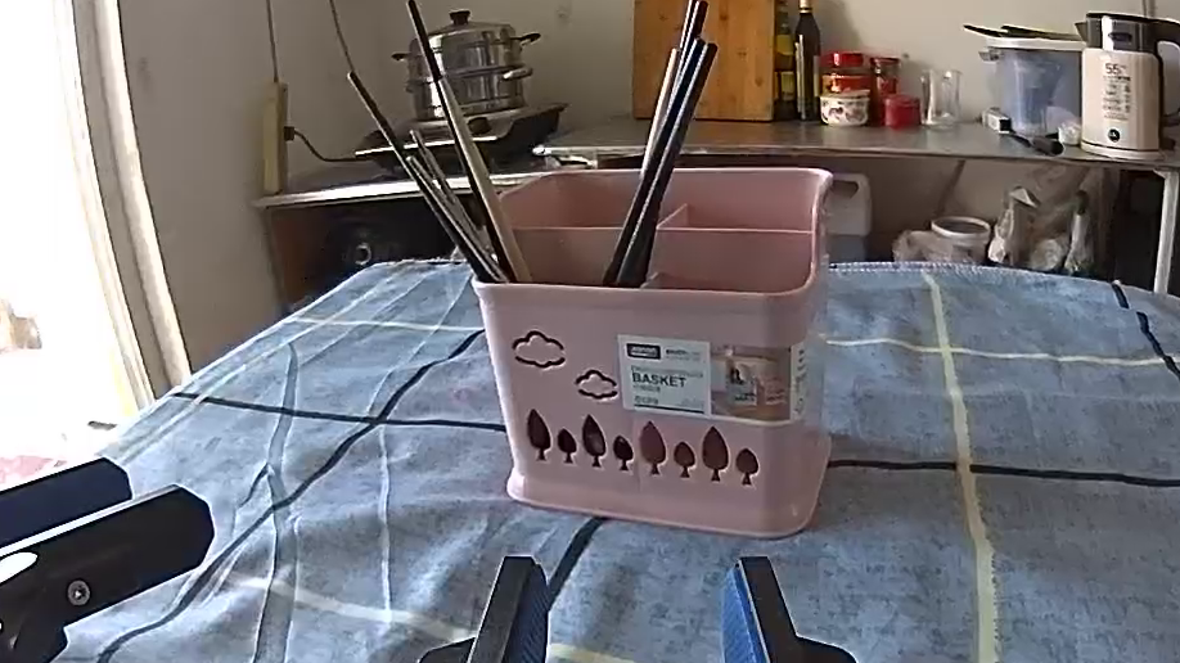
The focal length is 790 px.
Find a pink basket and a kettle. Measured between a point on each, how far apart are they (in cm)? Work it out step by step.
Pink basket: pixel (666, 400), depth ≈ 32.6 cm
Kettle: pixel (1122, 46), depth ≈ 99.2 cm
Offset across the image ≈ 94.1 cm
Depth offset = 99.2 - 32.6 = 66.6 cm
Straight-line distance = sqrt(offset across the image^2 + depth offset^2) = sqrt(94.1^2 + 66.6^2) = 115.3 cm
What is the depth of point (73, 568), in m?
0.120
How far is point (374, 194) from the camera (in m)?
1.426
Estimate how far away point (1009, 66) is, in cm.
126.1
